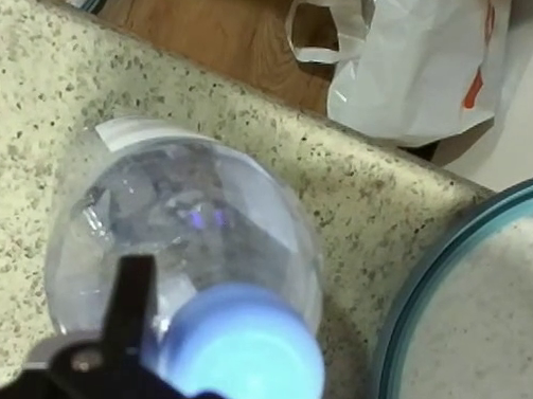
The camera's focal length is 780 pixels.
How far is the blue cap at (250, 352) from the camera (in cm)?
15.7
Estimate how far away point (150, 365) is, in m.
0.138
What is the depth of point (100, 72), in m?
0.378
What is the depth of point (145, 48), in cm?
38.1
